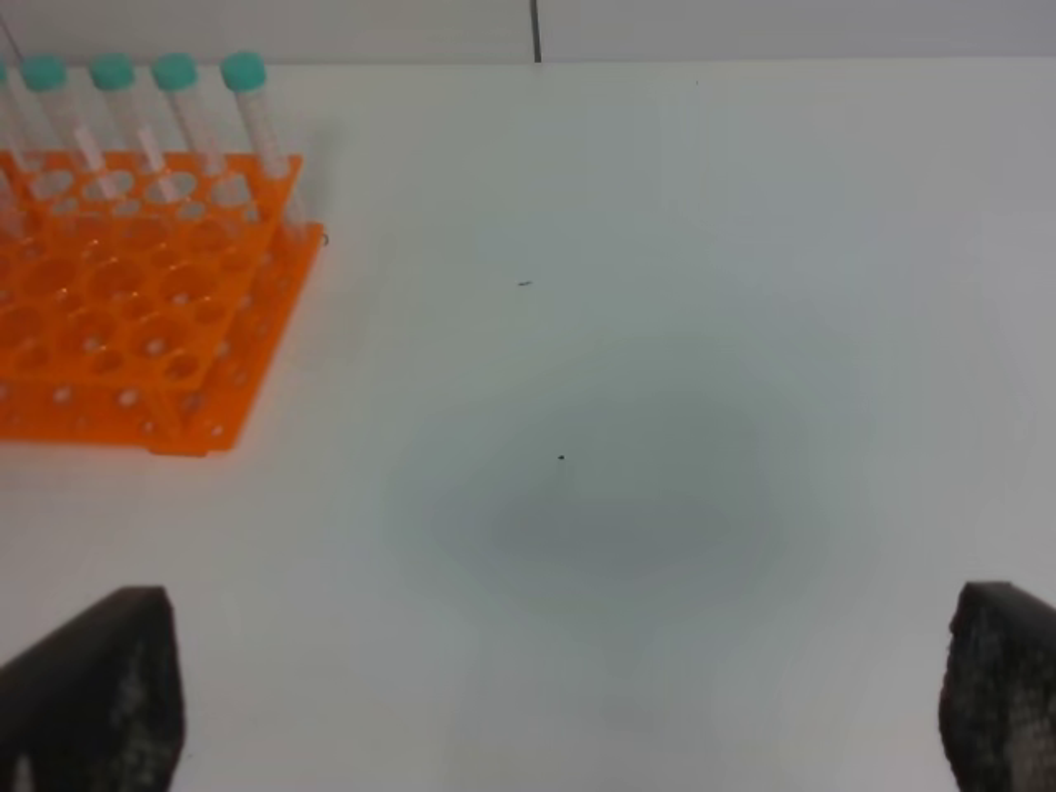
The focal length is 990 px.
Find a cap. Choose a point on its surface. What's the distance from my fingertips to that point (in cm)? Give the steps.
Where the fingertips would meet: pixel (563, 657), depth: about 12.0 cm
Cap: pixel (243, 73), depth: about 49.1 cm
Forward = object depth - fingertip depth = 49.1 - 12.0 = 37.1 cm
Right of the fingertips: about -14.3 cm
Down from the fingertips: about -19.2 cm
Total distance = sqrt(forward^2 + right^2 + down^2) = sqrt(37.1^2 + (-14.3)^2 + (-19.2)^2) = 44.2 cm
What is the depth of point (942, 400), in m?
0.47
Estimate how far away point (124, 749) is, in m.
0.10
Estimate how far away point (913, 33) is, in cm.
65.5
